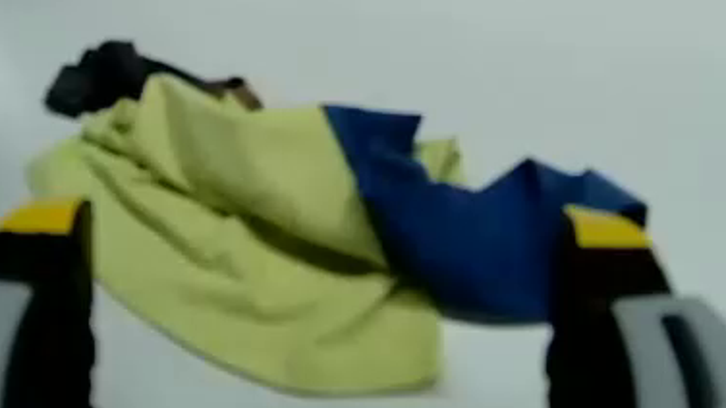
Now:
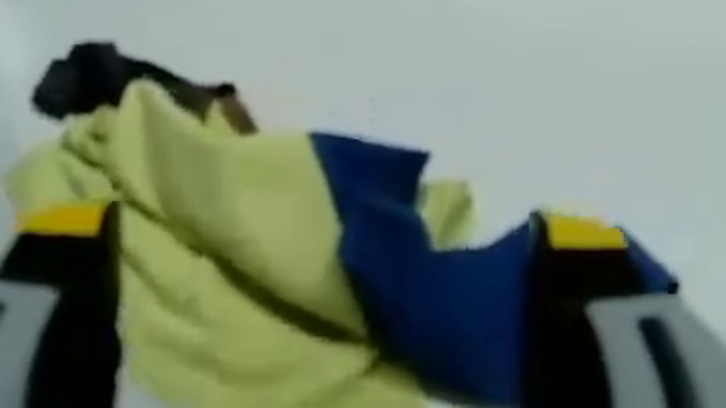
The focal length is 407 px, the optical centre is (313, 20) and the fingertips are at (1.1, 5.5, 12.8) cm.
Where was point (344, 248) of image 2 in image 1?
[360, 191]
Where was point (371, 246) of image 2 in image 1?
[383, 188]
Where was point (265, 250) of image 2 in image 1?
[293, 200]
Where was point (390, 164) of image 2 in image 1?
[390, 126]
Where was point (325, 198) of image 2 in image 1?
[339, 153]
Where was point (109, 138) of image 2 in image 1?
[132, 127]
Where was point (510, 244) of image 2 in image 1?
[499, 188]
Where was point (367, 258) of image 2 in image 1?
[381, 197]
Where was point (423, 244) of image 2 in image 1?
[425, 181]
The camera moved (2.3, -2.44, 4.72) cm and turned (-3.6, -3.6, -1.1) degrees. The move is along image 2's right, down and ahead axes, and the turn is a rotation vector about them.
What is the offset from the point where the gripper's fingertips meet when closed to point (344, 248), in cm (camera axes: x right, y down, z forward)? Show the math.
Same point in image 1: (360, 191)
Lens distortion: too large to triangulate
Depth ≈ 16.0 cm
Right of the camera ≈ 1.4 cm
Down from the camera ≈ 10.1 cm
From the fingertips = (right, down, depth) - fingertips = (1.4, 10.1, 16.0) - (1.1, 5.5, 12.8) = (0.3, 4.6, 3.2) cm
Between the fingers? no
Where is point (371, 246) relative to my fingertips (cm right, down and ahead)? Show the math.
Same point in image 1: (383, 188)
Lens distortion: too large to triangulate
Depth ≈ 15.9 cm
Right of the camera ≈ 2.6 cm
Down from the camera ≈ 10.0 cm
From the fingertips = (right, down, depth) - fingertips = (2.6, 10.0, 15.9) - (1.1, 5.5, 12.8) = (1.5, 4.5, 3.1) cm
Between the fingers? no
